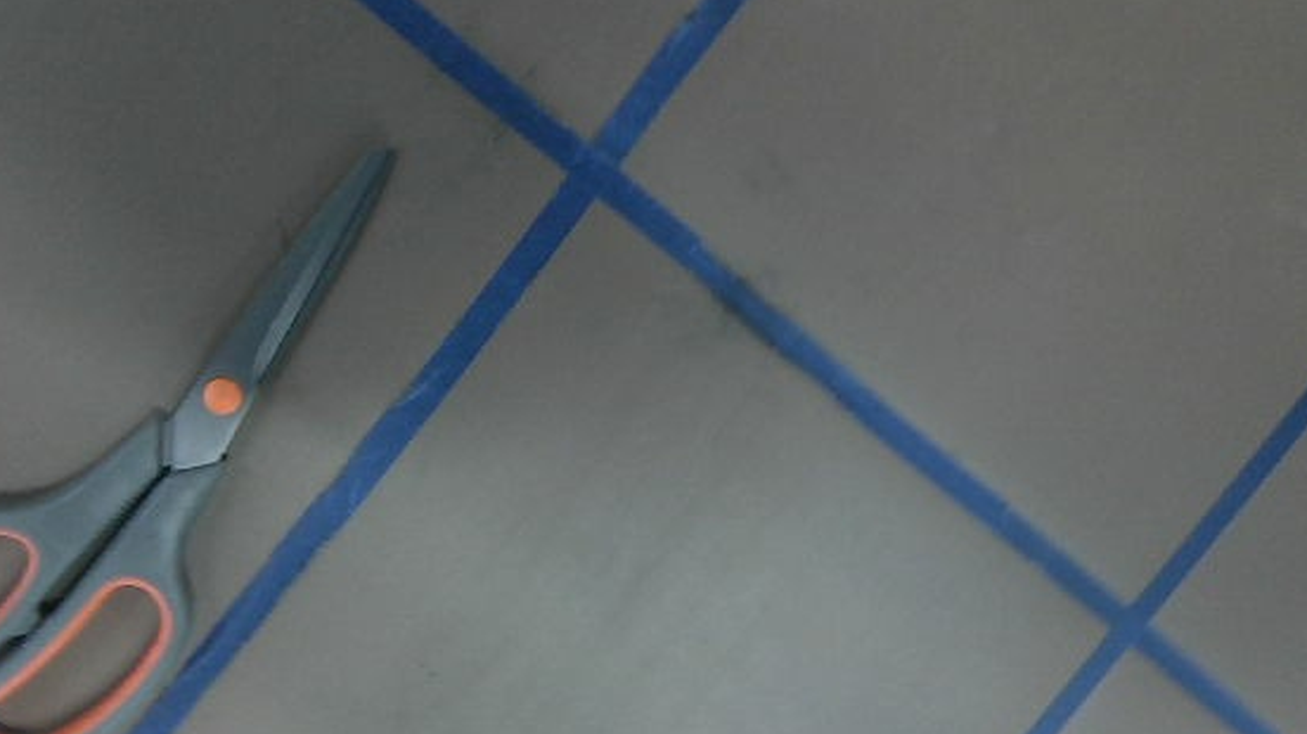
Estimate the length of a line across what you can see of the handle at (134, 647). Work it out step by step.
Physical span ≈ 3.6 cm
Endpoints: (72, 591), (170, 680)
Apparent span = √((170 - 72)² + (680 - 591)²) = 132 px
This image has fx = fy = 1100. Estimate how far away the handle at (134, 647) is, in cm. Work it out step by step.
Depth = focal length × physical span / apparent span = 1100 × 3.6 / 132 = 30.0 cm
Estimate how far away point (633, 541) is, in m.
0.335
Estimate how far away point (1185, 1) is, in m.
0.337
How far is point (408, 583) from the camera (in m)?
0.324
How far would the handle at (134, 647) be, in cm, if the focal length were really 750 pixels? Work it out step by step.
Depth = focal length × physical span / apparent span = 750 × 3.6 / 132 = 20.5 cm
